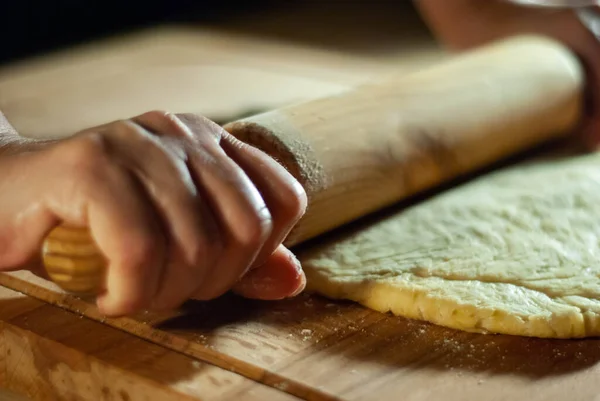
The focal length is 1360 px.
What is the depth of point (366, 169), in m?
0.675
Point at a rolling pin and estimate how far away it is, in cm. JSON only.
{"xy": [390, 140], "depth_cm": 69.5}
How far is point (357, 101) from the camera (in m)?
0.717
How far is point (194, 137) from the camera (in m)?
0.545
